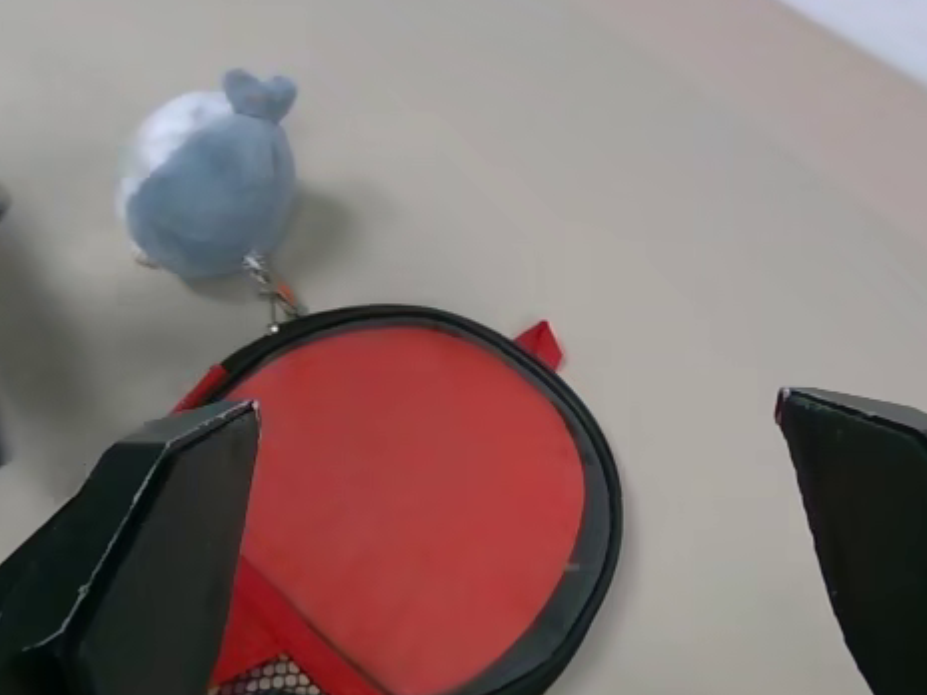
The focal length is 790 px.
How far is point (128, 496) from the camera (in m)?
0.07
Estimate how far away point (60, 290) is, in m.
0.33
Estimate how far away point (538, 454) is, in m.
0.31
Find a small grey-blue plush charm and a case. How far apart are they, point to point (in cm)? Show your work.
Small grey-blue plush charm: pixel (208, 180), depth ≈ 30.2 cm
Case: pixel (400, 480), depth ≈ 29.4 cm
Gap in the image plane ≈ 13.5 cm
Depth gap = 30.2 - 29.4 = 0.8 cm
Distance = sqrt(gap in the image plane^2 + depth gap^2) = sqrt(13.5^2 + 0.8^2) = 13.5 cm
